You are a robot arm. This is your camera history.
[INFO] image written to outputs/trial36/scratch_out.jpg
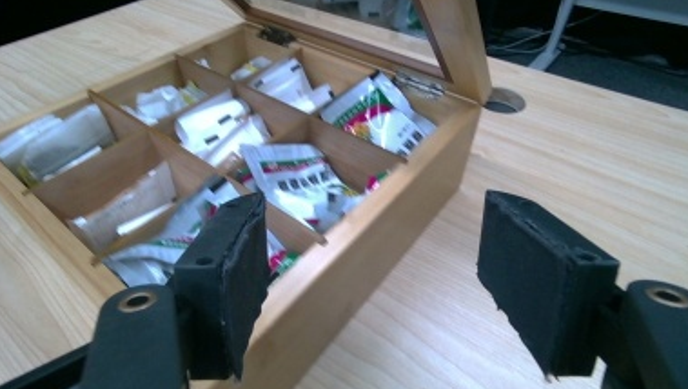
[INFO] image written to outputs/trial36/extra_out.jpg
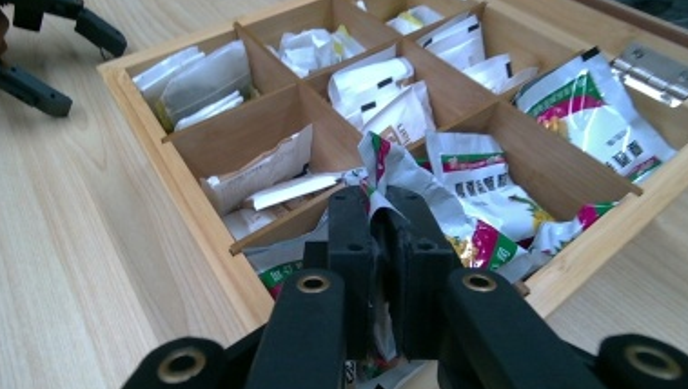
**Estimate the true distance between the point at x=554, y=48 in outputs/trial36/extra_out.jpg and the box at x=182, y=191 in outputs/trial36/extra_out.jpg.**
Approximately 213 mm

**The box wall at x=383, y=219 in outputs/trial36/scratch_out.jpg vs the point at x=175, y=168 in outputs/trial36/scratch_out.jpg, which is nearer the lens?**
The box wall at x=383, y=219 in outputs/trial36/scratch_out.jpg

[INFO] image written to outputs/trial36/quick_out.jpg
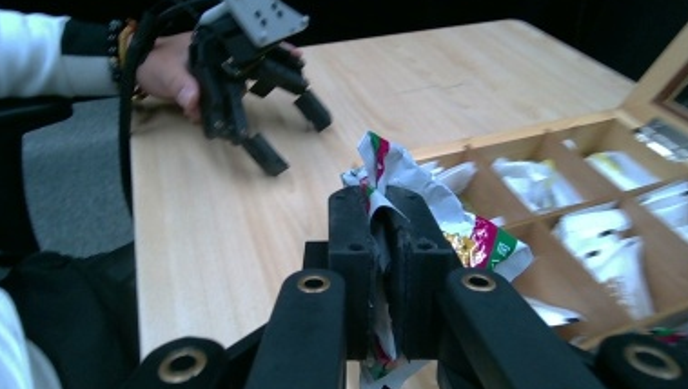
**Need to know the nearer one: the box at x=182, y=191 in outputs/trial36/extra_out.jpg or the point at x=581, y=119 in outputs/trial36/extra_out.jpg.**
The box at x=182, y=191 in outputs/trial36/extra_out.jpg

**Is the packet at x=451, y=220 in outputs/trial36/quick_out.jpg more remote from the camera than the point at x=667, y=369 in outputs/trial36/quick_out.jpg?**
Yep

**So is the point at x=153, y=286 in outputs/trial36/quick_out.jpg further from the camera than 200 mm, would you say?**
Yep

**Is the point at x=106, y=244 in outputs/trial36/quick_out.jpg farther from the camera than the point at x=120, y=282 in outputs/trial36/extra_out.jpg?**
Yep

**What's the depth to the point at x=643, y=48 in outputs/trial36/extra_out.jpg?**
Approximately 203 mm

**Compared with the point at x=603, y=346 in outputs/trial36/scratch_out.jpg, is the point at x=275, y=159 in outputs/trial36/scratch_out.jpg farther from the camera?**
Yep

